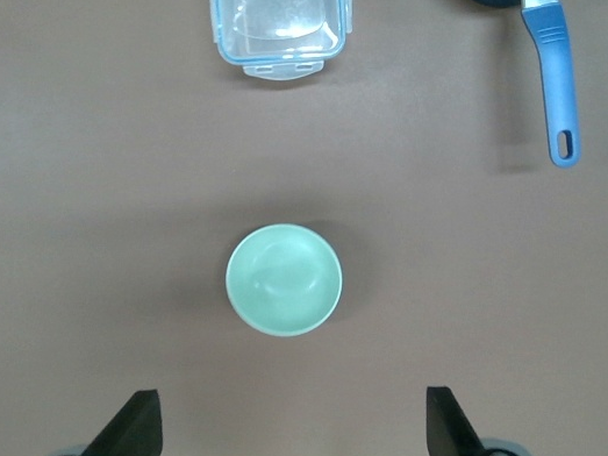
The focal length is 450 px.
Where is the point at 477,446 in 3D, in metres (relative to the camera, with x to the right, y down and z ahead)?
(0.044, 0.056, 0.112)

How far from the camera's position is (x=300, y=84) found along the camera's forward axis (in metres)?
0.526

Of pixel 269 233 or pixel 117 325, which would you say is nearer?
pixel 269 233

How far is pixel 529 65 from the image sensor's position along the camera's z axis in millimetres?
508

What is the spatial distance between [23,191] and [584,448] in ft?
2.655

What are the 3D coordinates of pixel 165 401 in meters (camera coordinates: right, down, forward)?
(-0.186, 0.235, 0.611)

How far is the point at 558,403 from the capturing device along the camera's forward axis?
22.94 inches

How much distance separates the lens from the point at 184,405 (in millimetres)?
611

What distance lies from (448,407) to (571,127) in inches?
16.27

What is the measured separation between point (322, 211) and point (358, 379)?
23.1cm

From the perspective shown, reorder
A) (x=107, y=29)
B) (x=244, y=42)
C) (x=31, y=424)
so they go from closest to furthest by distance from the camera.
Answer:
(x=244, y=42)
(x=107, y=29)
(x=31, y=424)

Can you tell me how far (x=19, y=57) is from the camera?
1.760 feet

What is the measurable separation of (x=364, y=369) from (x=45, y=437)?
45.2 centimetres

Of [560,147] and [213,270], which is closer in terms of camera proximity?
[560,147]

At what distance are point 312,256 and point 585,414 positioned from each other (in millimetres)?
430

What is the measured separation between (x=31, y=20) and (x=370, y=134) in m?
0.411

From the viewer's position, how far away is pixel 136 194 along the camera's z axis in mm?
561

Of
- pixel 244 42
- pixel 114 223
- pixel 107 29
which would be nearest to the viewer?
pixel 244 42

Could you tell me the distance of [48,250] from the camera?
0.580 meters

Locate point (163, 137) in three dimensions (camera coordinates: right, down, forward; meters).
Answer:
(-0.168, -0.108, 0.546)

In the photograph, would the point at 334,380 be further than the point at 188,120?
Yes

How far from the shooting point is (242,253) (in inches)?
21.16

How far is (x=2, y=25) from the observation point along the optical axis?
1.740 ft
